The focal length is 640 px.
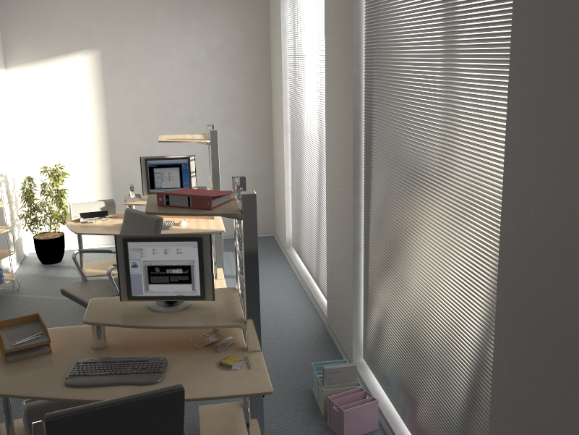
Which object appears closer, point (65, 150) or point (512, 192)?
point (512, 192)

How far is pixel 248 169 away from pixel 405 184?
449 centimetres

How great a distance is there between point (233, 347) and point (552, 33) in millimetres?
2189

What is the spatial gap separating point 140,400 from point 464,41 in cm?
193

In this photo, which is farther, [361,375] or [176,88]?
[176,88]

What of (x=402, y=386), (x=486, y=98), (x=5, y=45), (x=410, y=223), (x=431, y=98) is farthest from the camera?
(x=5, y=45)

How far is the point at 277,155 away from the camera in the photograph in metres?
7.51

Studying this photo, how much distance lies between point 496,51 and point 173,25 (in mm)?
5511

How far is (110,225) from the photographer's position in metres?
5.86

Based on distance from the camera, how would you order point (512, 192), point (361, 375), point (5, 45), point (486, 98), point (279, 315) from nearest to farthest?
point (512, 192) < point (486, 98) < point (361, 375) < point (279, 315) < point (5, 45)

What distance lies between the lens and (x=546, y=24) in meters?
1.99

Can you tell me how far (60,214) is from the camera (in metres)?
7.57

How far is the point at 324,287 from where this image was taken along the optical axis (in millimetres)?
5743

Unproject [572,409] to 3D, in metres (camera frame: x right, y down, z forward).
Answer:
(0.87, 0.59, 2.00)

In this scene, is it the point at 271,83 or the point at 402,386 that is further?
the point at 271,83

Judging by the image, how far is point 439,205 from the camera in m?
3.09

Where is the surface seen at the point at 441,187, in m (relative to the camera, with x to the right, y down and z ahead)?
(0.72, -0.14, 3.04)

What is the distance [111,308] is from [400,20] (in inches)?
87.1

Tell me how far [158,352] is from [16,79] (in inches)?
197

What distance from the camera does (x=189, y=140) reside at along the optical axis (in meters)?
5.81

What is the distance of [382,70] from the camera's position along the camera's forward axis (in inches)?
149

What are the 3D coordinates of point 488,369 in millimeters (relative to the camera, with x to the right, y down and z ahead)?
(826, 631, 2689)

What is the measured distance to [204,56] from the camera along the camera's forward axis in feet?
24.4
